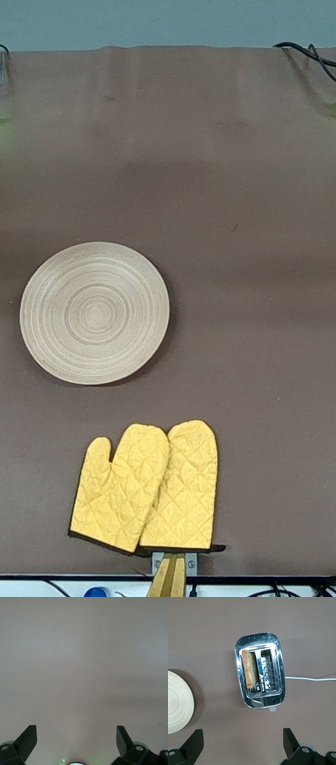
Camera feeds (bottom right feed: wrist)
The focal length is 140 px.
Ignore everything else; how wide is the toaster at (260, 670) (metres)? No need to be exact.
0.15

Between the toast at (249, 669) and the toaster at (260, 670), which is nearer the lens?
toast

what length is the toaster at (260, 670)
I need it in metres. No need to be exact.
0.25

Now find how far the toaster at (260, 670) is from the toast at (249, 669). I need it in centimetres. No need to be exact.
10

